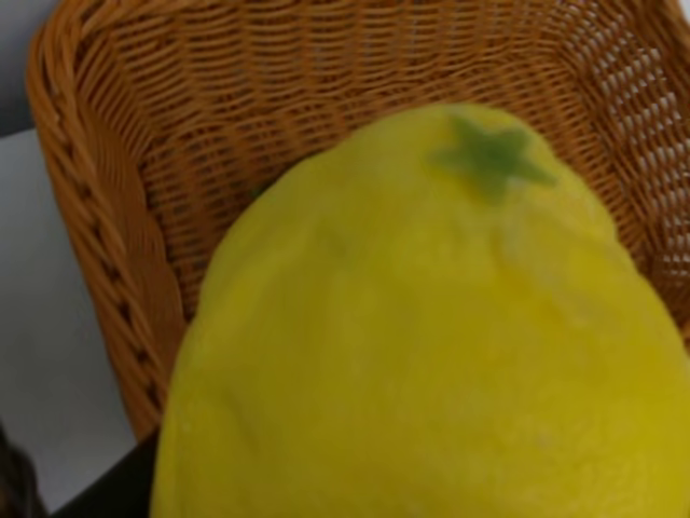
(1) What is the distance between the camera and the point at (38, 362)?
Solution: 27.2 centimetres
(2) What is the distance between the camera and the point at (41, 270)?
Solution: 27.9 centimetres
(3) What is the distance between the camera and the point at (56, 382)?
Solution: 27.3 centimetres
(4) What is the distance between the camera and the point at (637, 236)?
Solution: 38.2 centimetres
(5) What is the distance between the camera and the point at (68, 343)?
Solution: 27.8 centimetres
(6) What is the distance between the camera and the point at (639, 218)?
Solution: 38.4 centimetres
